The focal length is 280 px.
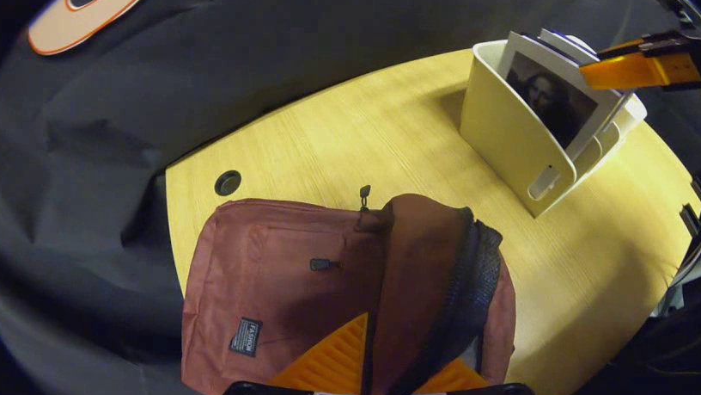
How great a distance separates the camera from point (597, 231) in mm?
332

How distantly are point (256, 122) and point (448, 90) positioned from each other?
417mm

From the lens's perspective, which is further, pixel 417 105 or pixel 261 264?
pixel 417 105

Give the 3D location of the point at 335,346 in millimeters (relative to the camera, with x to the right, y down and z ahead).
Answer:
(-8, 74, 104)

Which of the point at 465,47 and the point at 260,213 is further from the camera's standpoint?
the point at 465,47

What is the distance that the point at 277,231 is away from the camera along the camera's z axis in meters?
0.318

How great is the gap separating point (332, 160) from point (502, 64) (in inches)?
12.90

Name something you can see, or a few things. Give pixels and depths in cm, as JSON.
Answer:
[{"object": "open schoolbag", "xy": [287, 281], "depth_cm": 29.3}, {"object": "counter", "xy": [596, 274], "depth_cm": 29.9}]

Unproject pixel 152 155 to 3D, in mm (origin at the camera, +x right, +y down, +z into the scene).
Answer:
(-413, -104, 458)

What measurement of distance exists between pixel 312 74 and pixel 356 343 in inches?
19.92

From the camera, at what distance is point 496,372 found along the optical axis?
236 mm

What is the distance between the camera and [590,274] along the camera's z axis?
0.302 meters

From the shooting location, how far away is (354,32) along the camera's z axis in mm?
399

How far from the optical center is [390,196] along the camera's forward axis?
0.421m

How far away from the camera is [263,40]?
34.1 cm

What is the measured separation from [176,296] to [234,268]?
393mm

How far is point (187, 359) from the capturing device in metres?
0.224
